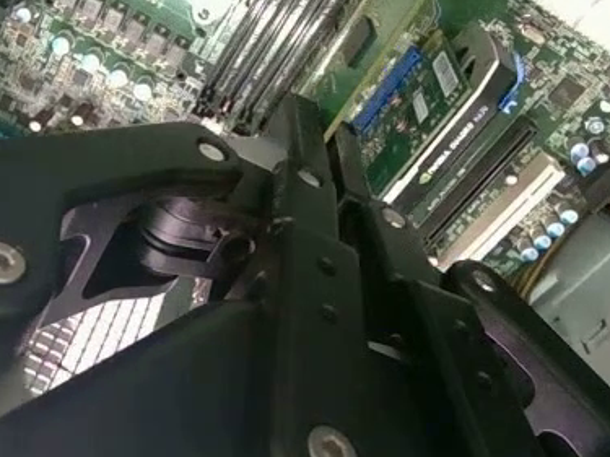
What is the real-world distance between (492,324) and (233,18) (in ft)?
0.651

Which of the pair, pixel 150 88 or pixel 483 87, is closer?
pixel 483 87

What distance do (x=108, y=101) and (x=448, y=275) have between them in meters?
0.221

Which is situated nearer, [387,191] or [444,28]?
[387,191]

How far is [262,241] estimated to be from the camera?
0.360ft

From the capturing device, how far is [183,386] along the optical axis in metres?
0.074

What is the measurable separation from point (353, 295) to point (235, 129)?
8.40 inches

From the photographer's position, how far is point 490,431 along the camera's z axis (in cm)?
8.0

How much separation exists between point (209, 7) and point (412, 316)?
8.16 inches

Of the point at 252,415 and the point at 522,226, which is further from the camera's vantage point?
the point at 522,226

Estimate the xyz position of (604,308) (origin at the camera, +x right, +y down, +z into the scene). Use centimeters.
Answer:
(13.1, 3.4, 29.3)

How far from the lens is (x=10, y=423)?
6.0cm

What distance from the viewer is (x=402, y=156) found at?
236 millimetres

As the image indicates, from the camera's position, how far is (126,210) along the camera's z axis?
101 millimetres

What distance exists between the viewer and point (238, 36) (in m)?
0.275

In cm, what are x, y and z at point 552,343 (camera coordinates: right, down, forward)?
(4.3, 2.0, 11.6)

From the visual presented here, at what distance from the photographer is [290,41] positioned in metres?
0.276

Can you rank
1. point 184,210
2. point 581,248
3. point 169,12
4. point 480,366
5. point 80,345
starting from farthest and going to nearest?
point 80,345 → point 581,248 → point 169,12 → point 184,210 → point 480,366

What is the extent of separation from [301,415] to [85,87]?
0.262 meters

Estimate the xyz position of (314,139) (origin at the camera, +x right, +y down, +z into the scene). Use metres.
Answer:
(0.002, -0.020, 0.143)

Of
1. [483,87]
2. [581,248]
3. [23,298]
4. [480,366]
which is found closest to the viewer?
[23,298]

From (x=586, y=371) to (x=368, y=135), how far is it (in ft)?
0.586

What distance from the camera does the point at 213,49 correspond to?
0.281 metres
